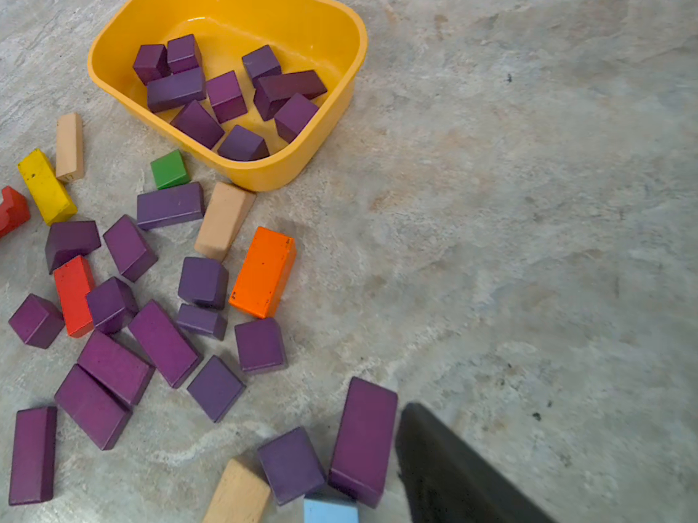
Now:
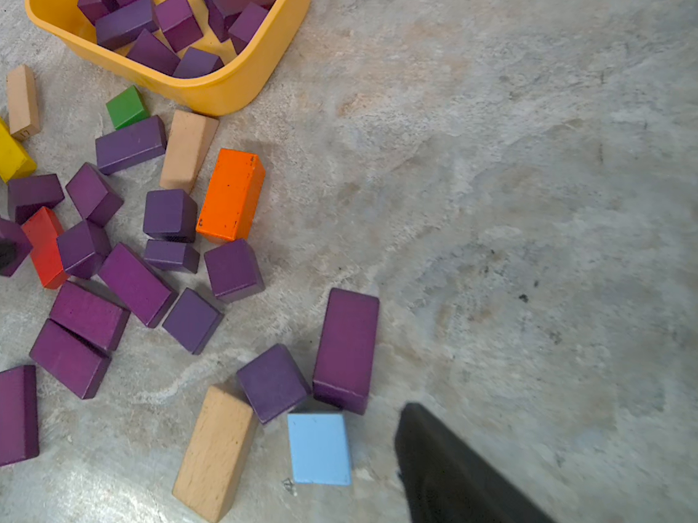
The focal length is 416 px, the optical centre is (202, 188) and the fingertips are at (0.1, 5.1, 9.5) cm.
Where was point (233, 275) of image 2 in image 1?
[261, 353]
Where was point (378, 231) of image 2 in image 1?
[401, 327]
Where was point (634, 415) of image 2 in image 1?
out of view
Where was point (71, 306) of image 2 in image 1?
[99, 355]
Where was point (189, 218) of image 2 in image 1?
[222, 287]
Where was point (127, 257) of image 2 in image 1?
[157, 315]
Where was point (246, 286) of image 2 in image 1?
[273, 365]
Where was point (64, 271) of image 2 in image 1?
[96, 320]
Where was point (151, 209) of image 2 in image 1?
[187, 275]
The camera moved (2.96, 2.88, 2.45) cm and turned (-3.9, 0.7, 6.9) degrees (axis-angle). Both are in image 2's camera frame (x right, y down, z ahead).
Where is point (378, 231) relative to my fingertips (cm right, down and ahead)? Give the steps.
Same point in image 1: (401, 327)
Lens distortion: small, but non-square pixels can throw off triangulation
Depth by eye ≈ 28.9 cm
Right of the camera ≈ 12.3 cm
Down from the camera ≈ 2.8 cm
Offset = (right, down, depth) - fingertips = (12.3, 2.8, 28.9) - (0.1, 5.1, 9.5) = (12.2, -2.3, 19.4) cm
Between the fingers? no
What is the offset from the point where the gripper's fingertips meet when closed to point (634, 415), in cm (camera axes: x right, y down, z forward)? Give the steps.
Same point in image 1: out of view, so can't triangulate
Depth by eye ≈ 21.8 cm
Right of the camera ≈ 22.8 cm
Down from the camera ≈ 11.1 cm
Offset = (right, down, depth) - fingertips = (22.8, 11.1, 21.8) - (0.1, 5.1, 9.5) = (22.7, 6.0, 12.3) cm
Between the fingers? no
